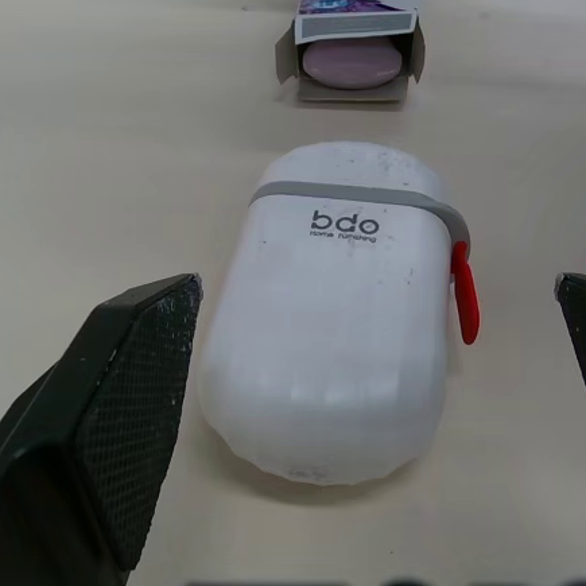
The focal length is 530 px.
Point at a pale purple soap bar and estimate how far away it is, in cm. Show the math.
Location: (360, 65)
Edge pixels: (303, 67), (402, 62)
Span in the image = √((402 - 303)² + (67 - 62)²) = 99 px
True span ≈ 4.7 cm
Distance from the camera = focal length × true span / span in the image = 530 × 4.7 / 99 = 25.2 cm
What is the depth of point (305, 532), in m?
0.13
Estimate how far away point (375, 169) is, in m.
0.17
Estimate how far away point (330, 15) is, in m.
0.25
